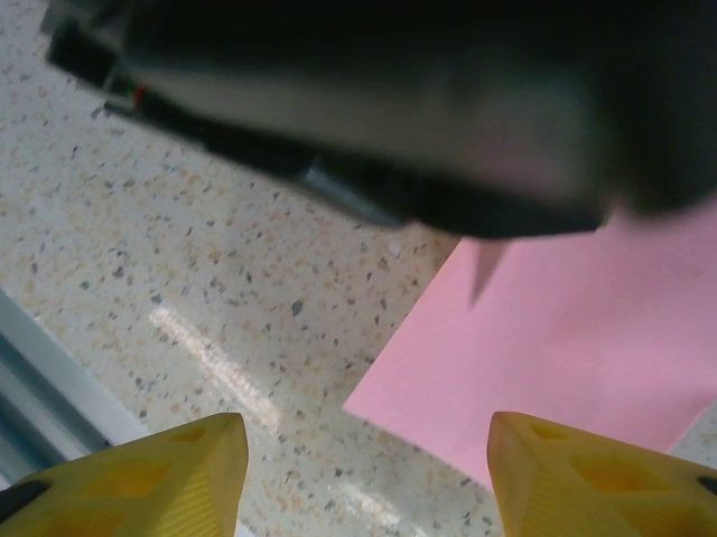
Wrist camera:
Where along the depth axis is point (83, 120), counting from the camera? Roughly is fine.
6 inches

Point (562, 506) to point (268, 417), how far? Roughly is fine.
4 inches

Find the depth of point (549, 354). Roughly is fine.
5 inches

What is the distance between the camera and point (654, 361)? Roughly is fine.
5 inches

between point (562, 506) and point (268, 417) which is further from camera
point (268, 417)

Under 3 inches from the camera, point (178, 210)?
no

